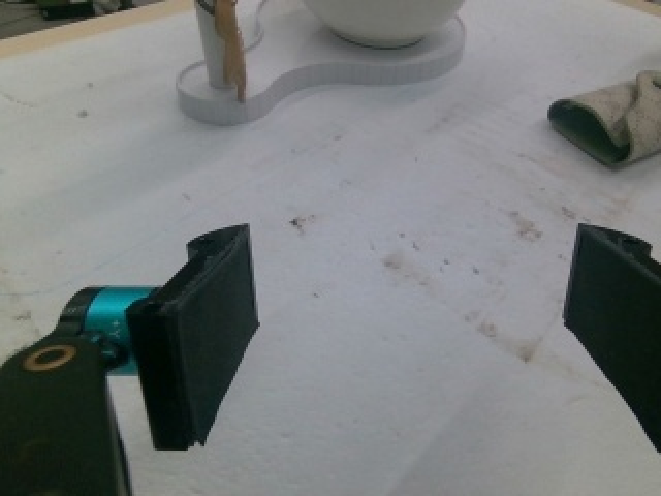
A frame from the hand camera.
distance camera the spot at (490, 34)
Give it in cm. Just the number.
40.6
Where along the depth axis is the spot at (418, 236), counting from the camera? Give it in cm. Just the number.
21.9
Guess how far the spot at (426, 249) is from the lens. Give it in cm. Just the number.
21.3
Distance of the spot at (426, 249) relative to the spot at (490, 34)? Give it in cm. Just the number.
29.8
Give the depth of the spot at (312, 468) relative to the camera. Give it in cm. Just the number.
14.6
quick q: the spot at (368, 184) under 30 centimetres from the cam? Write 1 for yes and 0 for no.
1
